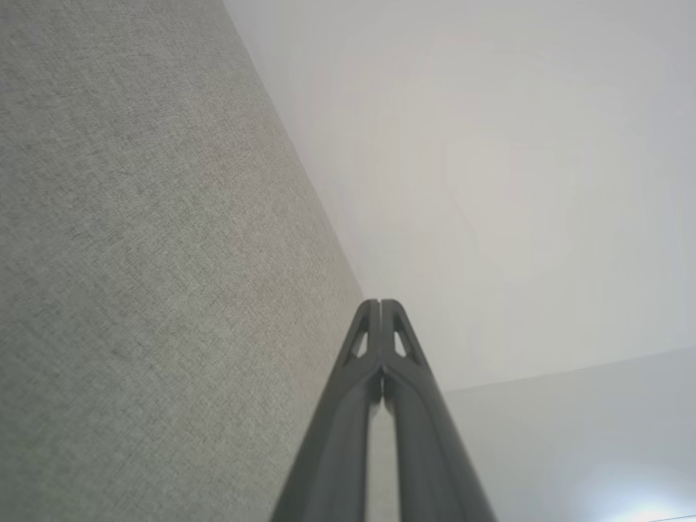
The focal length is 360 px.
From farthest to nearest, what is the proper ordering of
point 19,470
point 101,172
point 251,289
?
1. point 251,289
2. point 101,172
3. point 19,470

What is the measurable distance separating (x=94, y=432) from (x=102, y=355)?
0.095 feet

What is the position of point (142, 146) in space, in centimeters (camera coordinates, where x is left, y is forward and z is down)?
(10.8, 19.4, -6.0)

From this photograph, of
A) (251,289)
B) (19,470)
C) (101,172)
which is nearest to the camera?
(19,470)

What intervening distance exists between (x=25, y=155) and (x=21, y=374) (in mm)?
82

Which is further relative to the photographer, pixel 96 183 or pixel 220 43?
pixel 220 43

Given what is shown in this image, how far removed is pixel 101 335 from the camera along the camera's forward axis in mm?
154

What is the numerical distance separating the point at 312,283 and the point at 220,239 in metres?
0.104

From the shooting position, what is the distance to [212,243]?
0.725 feet

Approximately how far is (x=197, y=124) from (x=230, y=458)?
204mm

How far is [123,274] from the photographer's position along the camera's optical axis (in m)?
0.168

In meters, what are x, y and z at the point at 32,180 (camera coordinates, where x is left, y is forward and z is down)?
(0.122, 0.144, -0.031)

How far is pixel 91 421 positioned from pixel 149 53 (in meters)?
0.205

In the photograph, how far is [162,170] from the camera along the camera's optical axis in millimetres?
202

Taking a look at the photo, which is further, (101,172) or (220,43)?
(220,43)

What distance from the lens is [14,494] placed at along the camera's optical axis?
0.119 m

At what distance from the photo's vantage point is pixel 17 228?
0.445 ft

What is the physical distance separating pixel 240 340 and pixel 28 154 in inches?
5.16

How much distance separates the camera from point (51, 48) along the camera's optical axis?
0.530ft

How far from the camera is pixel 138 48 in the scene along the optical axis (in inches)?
8.38

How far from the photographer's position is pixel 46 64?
0.518ft

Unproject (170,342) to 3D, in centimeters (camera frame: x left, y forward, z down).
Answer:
(8.5, 17.9, 3.9)

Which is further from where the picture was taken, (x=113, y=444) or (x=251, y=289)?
(x=251, y=289)
